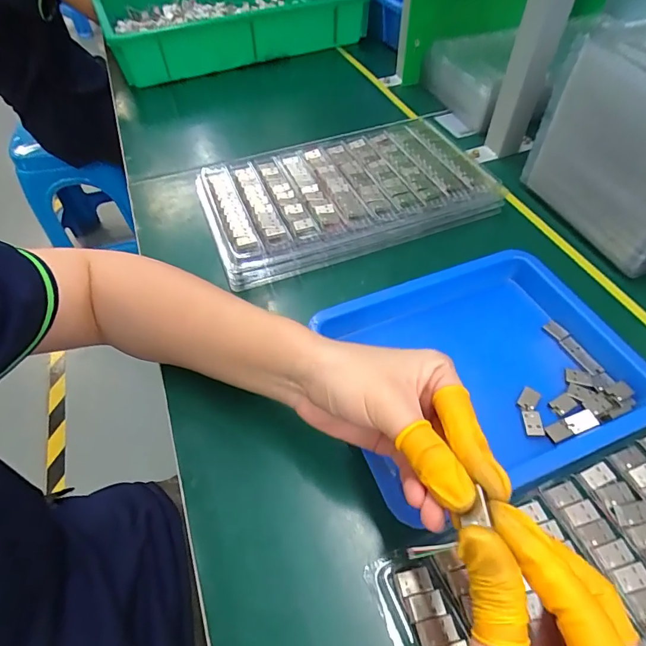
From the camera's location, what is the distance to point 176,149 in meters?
0.749

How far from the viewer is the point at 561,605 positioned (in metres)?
0.145

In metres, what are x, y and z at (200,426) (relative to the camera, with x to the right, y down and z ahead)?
(-0.091, 0.077, 0.306)

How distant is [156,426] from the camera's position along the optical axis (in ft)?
4.186

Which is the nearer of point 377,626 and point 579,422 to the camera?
point 377,626

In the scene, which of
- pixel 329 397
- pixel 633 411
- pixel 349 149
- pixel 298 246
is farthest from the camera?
pixel 349 149

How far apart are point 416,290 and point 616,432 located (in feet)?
0.558

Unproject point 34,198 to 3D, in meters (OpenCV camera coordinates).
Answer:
(-0.871, -0.376, 1.242)

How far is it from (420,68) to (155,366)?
1074 mm

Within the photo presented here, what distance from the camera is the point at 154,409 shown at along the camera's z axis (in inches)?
50.38

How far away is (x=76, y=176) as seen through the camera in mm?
1204

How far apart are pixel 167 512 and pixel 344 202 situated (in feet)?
1.178

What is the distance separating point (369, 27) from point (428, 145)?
0.391m

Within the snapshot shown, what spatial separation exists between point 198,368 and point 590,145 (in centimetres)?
69.8

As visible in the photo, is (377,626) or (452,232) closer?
(377,626)

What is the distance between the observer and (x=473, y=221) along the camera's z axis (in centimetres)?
43.3

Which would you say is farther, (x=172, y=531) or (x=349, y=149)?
(x=349, y=149)

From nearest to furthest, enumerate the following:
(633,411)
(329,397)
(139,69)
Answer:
(329,397), (633,411), (139,69)

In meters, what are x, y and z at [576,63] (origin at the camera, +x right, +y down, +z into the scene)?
(0.222, -0.227, 0.360)

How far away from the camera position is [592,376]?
1.020ft

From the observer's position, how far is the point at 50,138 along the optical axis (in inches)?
43.89

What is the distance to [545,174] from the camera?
68.8 centimetres

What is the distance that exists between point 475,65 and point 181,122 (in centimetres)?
49.2
